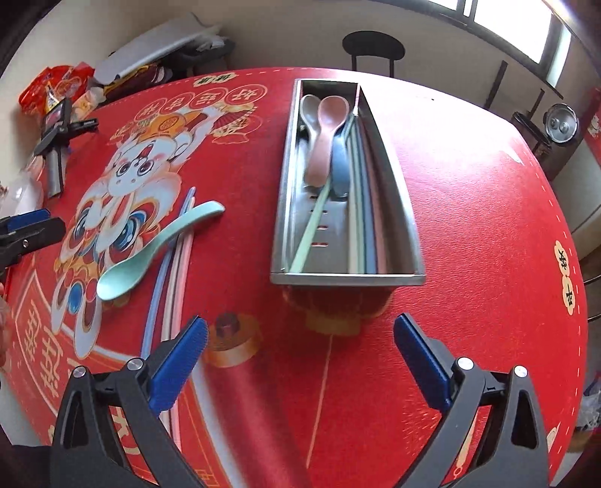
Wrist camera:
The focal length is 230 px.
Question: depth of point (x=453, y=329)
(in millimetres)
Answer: 151 mm.

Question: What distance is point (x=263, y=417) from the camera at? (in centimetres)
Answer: 13.1 cm.

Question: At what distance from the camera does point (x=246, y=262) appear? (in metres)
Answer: 0.185 m.

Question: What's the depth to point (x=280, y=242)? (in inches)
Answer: 5.7 in.

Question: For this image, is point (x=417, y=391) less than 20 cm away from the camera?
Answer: Yes.

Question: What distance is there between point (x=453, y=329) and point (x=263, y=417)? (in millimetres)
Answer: 164 mm.

